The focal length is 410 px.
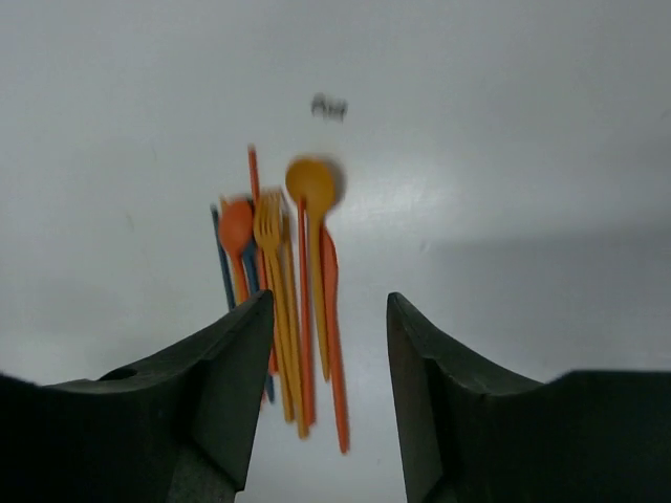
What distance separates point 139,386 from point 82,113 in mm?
428

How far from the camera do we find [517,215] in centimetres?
26.1

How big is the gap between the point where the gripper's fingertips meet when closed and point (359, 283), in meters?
0.160

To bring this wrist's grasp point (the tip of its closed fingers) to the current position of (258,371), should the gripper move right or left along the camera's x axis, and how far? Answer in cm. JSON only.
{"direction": "left", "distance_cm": 2.0}

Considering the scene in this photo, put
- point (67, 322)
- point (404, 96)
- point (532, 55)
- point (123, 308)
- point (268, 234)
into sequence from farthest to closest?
point (67, 322), point (123, 308), point (268, 234), point (404, 96), point (532, 55)

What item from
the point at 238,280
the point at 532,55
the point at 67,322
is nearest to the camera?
the point at 532,55

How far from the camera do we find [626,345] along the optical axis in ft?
0.810

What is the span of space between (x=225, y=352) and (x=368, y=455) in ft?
0.904

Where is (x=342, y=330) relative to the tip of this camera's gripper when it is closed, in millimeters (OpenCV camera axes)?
(4, 44, 169)

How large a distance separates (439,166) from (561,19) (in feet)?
0.355

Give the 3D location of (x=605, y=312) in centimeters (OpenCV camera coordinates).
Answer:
(15.9, 3.9, 24.9)

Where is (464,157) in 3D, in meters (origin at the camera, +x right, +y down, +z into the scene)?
(0.079, -0.059, 0.269)

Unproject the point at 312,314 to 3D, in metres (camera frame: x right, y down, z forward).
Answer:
(-0.025, 0.053, 0.327)

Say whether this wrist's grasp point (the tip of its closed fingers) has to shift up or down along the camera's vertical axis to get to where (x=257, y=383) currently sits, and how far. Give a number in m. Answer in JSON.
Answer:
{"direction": "down", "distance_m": 0.021}

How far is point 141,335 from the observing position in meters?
0.403

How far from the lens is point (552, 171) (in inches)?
9.87

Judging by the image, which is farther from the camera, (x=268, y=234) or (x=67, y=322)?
(x=67, y=322)

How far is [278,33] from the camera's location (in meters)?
0.308

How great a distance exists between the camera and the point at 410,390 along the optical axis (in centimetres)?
9.3

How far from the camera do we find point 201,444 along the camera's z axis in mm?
76

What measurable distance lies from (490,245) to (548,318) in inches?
2.31

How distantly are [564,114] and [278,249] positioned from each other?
0.218 m

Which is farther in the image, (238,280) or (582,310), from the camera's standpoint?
(238,280)

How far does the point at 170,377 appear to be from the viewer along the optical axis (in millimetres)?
72

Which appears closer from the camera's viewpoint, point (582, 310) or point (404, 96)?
point (582, 310)

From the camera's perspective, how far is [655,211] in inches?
9.18

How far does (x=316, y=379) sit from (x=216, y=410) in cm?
25.9
